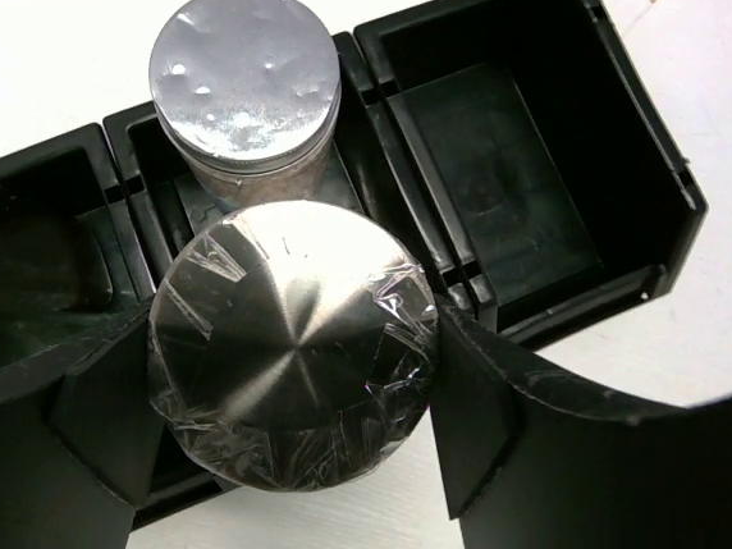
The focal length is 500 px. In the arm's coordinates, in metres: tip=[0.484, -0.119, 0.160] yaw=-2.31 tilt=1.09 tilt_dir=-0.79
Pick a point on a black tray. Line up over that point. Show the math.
Black tray: pixel (675, 184)
Where the gripper would land: (299, 303)
Offset right in the image ≈ 0.175 m
Offset up in the image ≈ 0.061 m
Image right, in the arm's axes = (cos(yaw), sin(yaw)) = (cos(-2.31), sin(-2.31)) = (-0.674, -0.739)
Image up, in the arm's axes = (-sin(yaw), cos(yaw)) = (0.739, -0.674)
Move = offset right * image right + offset up * image up = 0.175 * (-0.674, -0.739) + 0.061 * (0.739, -0.674) = (-0.073, -0.170) m
New position = tip + move = (0.484, -0.119) + (-0.073, -0.170) = (0.411, -0.289) m
Length of the move = sqrt((-0.073)^2 + (-0.170)^2) = 0.185 m
Lined up before moving (within 0.02 m)? 0.185 >= 0.02, so no
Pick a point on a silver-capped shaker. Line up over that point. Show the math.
Silver-capped shaker: pixel (292, 367)
Where the gripper would land: (299, 303)
Offset right in the image ≈ -0.003 m
Offset up in the image ≈ -0.018 m
Image right, in the arm's axes = (cos(yaw), sin(yaw)) = (cos(-2.31), sin(-2.31)) = (-0.674, -0.739)
Image up, in the arm's axes = (-sin(yaw), cos(yaw)) = (0.739, -0.674)
Move = offset right * image right + offset up * image up = -0.003 * (-0.674, -0.739) + (-0.018) * (0.739, -0.674) = (-0.011, 0.014) m
New position = tip + move = (0.484, -0.119) + (-0.011, 0.014) = (0.473, -0.105) m
Length of the move = sqrt((-0.011)^2 + 0.014^2) = 0.018 m
Lined up before moving (within 0.02 m)? 0.018 < 0.02, so yes
